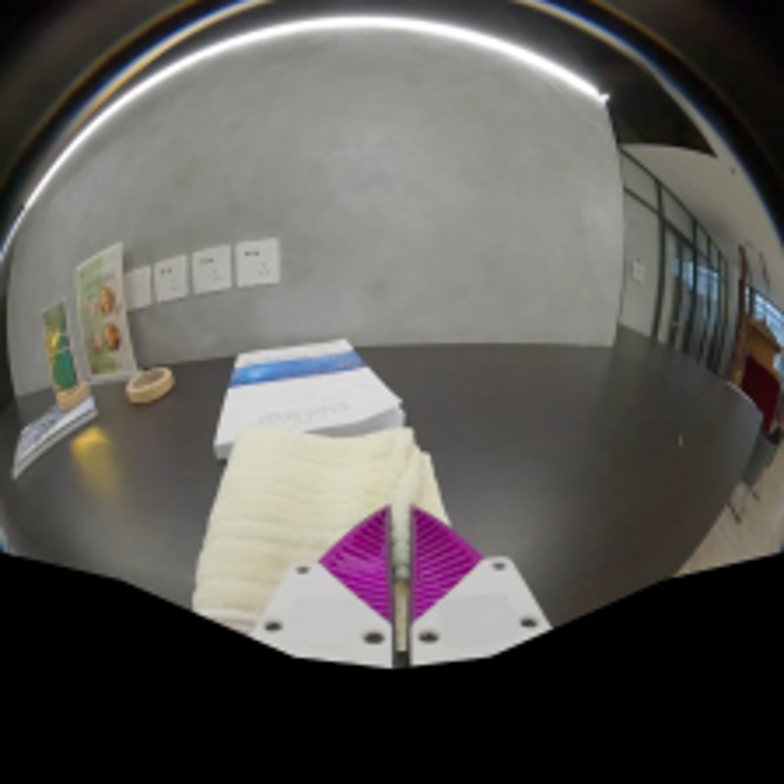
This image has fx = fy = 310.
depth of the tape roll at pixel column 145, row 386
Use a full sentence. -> The z-distance from the camera to the tape roll at pixel column 145, row 386 is 387 millimeters.
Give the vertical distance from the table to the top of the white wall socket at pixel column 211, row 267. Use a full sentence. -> The top of the white wall socket at pixel column 211, row 267 is 228 millimeters above the table.
